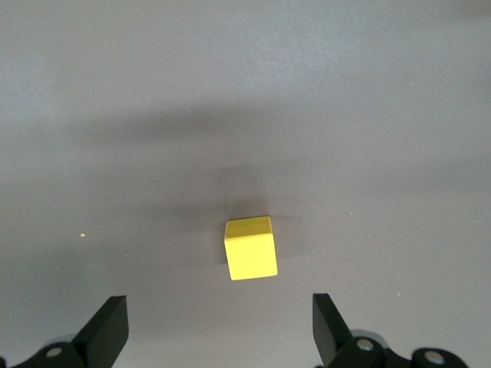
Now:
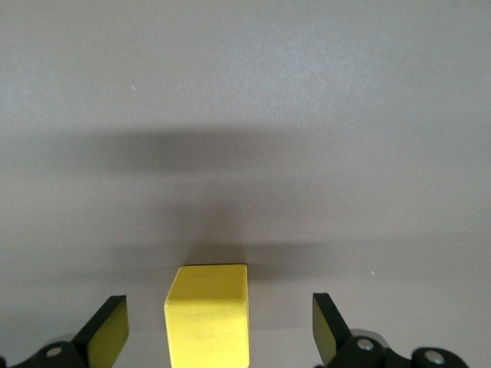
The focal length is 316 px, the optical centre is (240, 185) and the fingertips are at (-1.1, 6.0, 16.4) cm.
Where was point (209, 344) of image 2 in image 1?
[252, 262]
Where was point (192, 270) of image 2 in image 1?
[235, 222]
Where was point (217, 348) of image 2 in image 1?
[257, 264]
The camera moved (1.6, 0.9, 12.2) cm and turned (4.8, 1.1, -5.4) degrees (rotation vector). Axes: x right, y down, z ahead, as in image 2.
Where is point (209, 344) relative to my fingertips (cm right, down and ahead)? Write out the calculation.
Match in image 1: (252, 262)
Lens distortion: small
Corrected for the turn = (252, 262) rotated by (-4.8, -1.1, 5.4) degrees = (237, 291)
Disparity in y = 291 - 344 = -53 px
Pixels from centre = 291 - 185 = 106 px
Depth = (focal length * move down - pixels from centre * move ahead) / disparity = (316 * 0.9 - 106 * 12.2) / (-53) = (284.4 - 1293.2) / (-53) = -1008.8 / (-53) = 19.0 cm
Right of the camera = (x - centre x) * depth / focal length = (209 - 240) * 19.0 / 316 = -1.9 cm
Down from the camera = (y - centre y) * depth / focal length = (344 - 185) * 19.0 / 316 = 9.6 cm
Offset = (right, down, depth) - fingertips = (-1.9, 9.6, 19.0) - (-1.1, 6.0, 16.4) = (-0.8, 3.6, 2.6) cm
Between the fingers? no
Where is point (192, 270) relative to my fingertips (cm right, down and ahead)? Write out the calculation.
Match in image 1: (235, 222)
Lens distortion: small
Corrected for the turn = (235, 222) rotated by (-4.8, -1.1, 5.4) degrees = (224, 248)
Disparity in x = 224 - 192 = 32 px
Pixels from centre = 224 - 240 = -16 px
Depth = (focal length * move right - pixels from centre * move ahead) / disparity = (316 * 1.6 - (-16) * 12.2) / 32 = (505.6 - (-195.2)) / 32 = 700.8 / 32 = 21.9 cm
Right of the camera = (x - centre x) * depth / focal length = (192 - 240) * 21.9 / 316 = -3.3 cm
Down from the camera = (y - centre y) * depth / focal length = (270 - 185) * 21.9 / 316 = 5.9 cm
Offset = (right, down, depth) - fingertips = (-3.3, 5.9, 21.9) - (-1.1, 6.0, 16.4) = (-2.2, -0.1, 5.5) cm
Between the fingers? no
